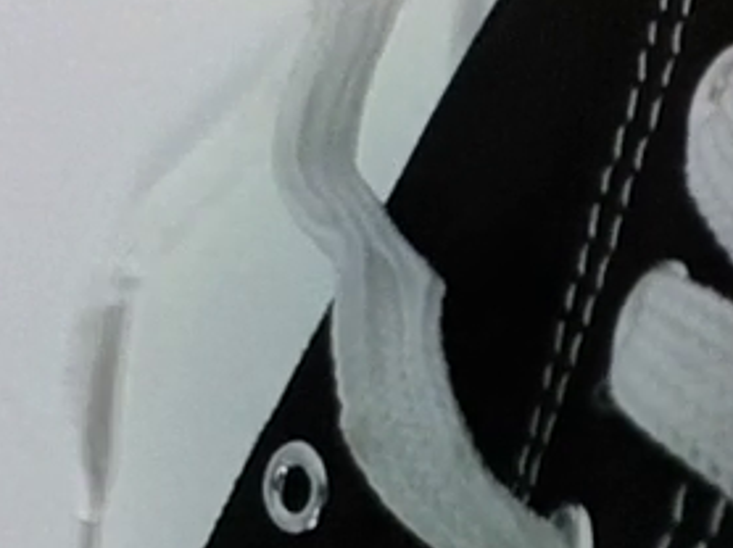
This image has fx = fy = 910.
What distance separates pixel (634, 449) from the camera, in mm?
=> About 57 mm
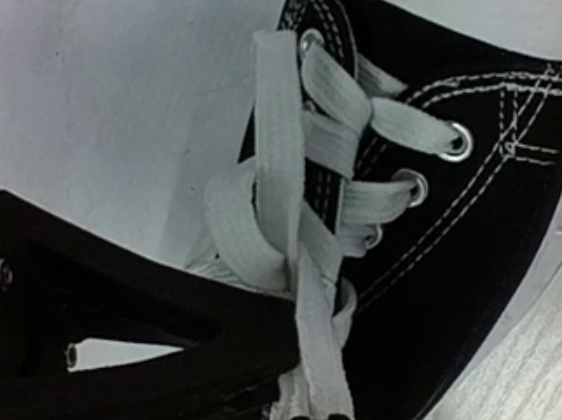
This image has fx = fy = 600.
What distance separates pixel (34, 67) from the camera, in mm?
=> About 277 mm
